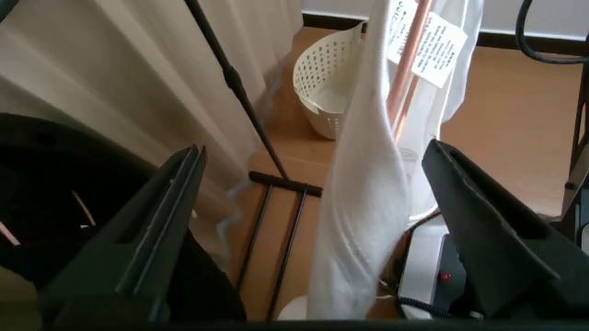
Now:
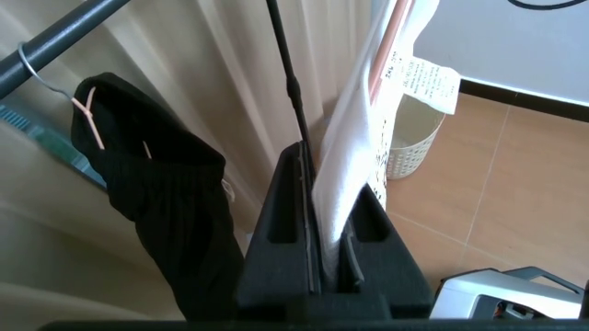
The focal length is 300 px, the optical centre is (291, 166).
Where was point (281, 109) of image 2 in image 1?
[222, 93]
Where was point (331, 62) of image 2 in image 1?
[265, 30]
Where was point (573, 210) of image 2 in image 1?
[511, 134]
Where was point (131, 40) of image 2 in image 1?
[16, 65]
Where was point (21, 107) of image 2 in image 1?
out of view
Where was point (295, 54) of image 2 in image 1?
[224, 31]
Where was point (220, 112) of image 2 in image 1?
[156, 115]
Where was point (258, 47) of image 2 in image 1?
[180, 33]
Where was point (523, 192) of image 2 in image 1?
[468, 127]
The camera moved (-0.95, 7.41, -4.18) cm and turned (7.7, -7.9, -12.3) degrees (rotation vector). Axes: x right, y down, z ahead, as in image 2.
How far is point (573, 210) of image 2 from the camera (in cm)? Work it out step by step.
Same point in image 1: (511, 134)
Lens distortion: small
With the camera's turn undone = (511, 134) rotated by (-7.7, 7.9, 12.3) degrees = (581, 231)
Disparity in y = 231 - 210 = 21 px
Pixels from centre = 231 - 166 = 65 px
Depth = (focal length * move down - pixels from centre * move ahead) / disparity = (300 * 7.41 - 65 * (-4.18)) / 21 = (2223 - (-271.7)) / 21 = 2494.7 / 21 = 118.8 cm
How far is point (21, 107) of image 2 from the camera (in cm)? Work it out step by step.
Same point in image 1: out of view, so can't triangulate
Depth by eye: about 46.3 cm
